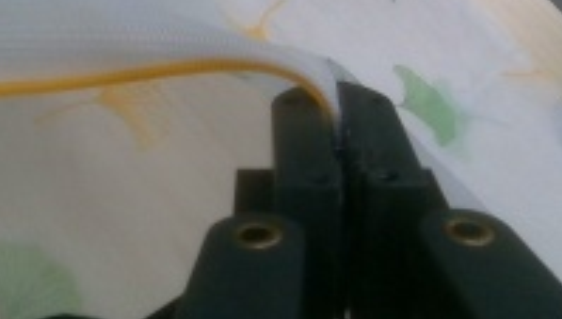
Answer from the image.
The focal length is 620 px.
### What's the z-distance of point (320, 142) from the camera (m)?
0.092 metres

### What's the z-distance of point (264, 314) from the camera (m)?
0.059 metres

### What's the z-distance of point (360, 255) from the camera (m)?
0.082 metres

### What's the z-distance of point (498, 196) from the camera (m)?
0.348 metres

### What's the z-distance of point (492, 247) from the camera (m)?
0.068 metres

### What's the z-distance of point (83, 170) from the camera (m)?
0.265 metres

